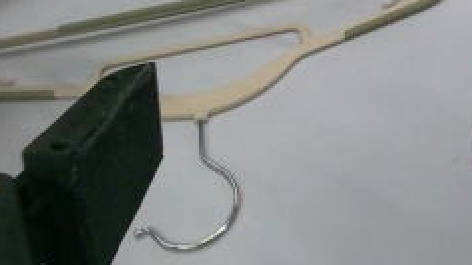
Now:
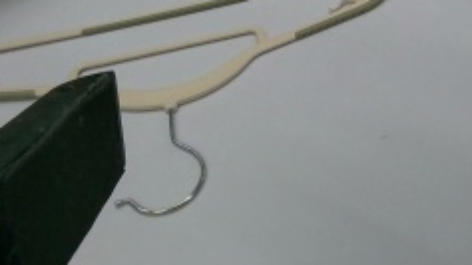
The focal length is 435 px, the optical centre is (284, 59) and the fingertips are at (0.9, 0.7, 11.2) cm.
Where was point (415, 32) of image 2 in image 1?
out of view
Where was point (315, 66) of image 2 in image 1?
[370, 72]
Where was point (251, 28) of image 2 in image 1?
[294, 25]
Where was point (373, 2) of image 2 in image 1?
out of view
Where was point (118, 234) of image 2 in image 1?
out of view
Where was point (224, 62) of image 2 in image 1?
[262, 64]
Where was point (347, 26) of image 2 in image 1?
[405, 24]
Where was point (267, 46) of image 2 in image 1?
[313, 47]
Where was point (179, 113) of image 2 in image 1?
[210, 125]
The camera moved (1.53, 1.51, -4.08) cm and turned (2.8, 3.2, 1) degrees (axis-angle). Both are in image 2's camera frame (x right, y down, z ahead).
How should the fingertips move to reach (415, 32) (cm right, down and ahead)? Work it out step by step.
Match in image 1: out of view, so can't triangulate
Estimated depth ~ 33.2 cm
Right of the camera = (x - centre x) * depth / focal length = (415 - 284) * 33.2 / 435 = 10.0 cm
Down from the camera = (y - centre y) * depth / focal length = (32 - 59) * 33.2 / 435 = -2.1 cm
Offset = (right, down, depth) - fingertips = (10.0, -2.1, 33.2) - (0.9, 0.7, 11.2) = (9.1, -2.8, 22.0) cm
Between the fingers? no
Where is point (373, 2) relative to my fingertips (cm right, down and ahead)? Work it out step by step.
Match in image 1: out of view, so can't triangulate
Estimated depth ~ 36.3 cm
Right of the camera = (x - centre x) * depth / focal length = (373 - 284) * 36.3 / 435 = 7.4 cm
Down from the camera = (y - centre y) * depth / focal length = (2 - 59) * 36.3 / 435 = -4.8 cm
Offset = (right, down, depth) - fingertips = (7.4, -4.8, 36.3) - (0.9, 0.7, 11.2) = (6.5, -5.5, 25.1) cm
Between the fingers? no
